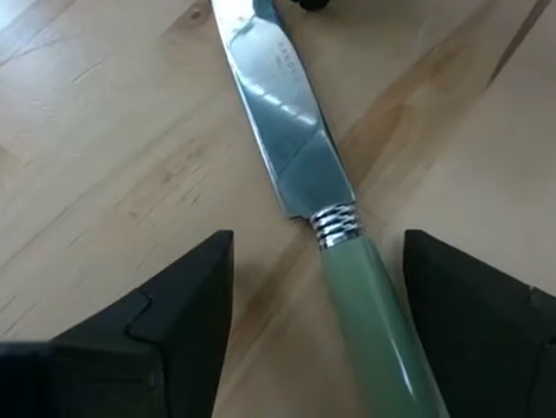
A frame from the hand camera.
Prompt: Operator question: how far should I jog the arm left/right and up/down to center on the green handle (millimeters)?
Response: Move the gripper 15 millimeters right and 20 millimeters down.

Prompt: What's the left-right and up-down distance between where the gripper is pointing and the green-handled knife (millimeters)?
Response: 3 millimeters left and 17 millimeters up should do it.

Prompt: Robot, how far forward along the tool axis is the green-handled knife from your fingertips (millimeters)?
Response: Looks like 13 millimeters.

